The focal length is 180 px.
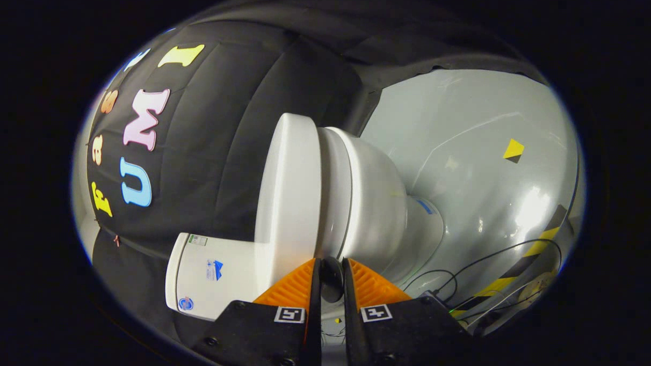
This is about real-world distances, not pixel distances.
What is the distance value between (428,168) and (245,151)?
72.5cm

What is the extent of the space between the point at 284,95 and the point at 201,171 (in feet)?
1.826

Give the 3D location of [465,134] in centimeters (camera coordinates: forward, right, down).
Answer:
(30.5, 33.1, -13.8)

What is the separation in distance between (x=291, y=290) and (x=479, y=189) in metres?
0.378

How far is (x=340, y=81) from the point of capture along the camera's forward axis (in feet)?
2.377

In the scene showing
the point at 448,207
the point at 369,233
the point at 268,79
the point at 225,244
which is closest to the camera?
the point at 369,233

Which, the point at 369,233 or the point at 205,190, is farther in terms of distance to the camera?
the point at 205,190

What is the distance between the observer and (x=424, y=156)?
0.420 m

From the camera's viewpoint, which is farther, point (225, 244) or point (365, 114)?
point (365, 114)

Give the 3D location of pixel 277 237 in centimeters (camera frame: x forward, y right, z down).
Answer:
(12.8, -3.8, 4.8)

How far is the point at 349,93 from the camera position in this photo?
2.539 feet

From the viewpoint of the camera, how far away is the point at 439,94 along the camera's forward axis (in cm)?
38.8

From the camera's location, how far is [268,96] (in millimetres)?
654

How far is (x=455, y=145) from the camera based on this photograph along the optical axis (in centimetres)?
33.3

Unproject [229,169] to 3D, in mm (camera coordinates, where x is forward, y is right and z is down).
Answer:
(739, -452, -79)

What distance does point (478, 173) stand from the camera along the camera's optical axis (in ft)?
0.868

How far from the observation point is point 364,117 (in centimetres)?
82.7

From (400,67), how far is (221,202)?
112.8 cm

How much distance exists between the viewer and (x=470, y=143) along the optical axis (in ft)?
0.961

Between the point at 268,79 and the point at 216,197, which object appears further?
the point at 216,197

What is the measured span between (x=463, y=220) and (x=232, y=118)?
2.876ft

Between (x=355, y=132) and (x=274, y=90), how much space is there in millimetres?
463

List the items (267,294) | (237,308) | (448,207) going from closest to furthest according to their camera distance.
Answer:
(237,308) → (267,294) → (448,207)
